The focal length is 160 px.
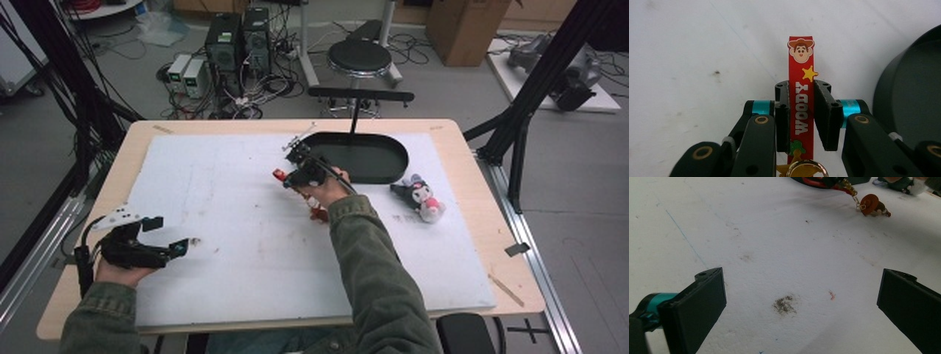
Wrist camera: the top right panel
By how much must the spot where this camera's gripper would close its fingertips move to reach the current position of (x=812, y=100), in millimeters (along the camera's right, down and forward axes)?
(7, 1, -19)

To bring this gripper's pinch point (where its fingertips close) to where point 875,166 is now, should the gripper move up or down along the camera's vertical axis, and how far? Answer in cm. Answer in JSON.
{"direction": "down", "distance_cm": 1.6}

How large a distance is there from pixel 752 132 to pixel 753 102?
25 millimetres

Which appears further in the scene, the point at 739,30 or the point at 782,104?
the point at 739,30

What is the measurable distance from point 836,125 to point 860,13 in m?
0.141

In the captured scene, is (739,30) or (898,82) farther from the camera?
(739,30)

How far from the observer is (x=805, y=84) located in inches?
3.67

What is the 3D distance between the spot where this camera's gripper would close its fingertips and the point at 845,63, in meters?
0.066

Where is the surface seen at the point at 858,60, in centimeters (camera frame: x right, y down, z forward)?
(6.8, -2.5, 14.8)

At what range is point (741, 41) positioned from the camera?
0.163 metres

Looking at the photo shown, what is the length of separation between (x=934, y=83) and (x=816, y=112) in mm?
123

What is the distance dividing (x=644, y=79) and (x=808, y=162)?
0.178 meters

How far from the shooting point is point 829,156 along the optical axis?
0.125 meters

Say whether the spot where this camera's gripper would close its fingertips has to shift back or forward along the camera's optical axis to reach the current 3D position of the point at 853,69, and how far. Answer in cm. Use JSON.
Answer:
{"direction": "forward", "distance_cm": 3.4}

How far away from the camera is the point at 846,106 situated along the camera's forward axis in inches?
3.04

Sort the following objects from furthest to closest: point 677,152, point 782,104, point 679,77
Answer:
1. point 679,77
2. point 677,152
3. point 782,104

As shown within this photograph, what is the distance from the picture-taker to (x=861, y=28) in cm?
15.8

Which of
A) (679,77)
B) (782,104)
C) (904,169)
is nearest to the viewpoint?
(904,169)

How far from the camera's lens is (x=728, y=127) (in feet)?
0.456

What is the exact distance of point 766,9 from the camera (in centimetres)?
17.3

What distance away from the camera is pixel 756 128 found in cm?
6.3

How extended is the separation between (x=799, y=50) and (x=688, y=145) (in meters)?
0.124

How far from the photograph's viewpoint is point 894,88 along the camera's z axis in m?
0.138

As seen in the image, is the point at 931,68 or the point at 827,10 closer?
the point at 931,68

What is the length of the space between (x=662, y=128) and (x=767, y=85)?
0.332 feet

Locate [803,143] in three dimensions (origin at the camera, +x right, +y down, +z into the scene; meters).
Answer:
(0.010, 0.031, 0.087)

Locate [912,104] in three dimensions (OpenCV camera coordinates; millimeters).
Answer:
(107, 13, 133)
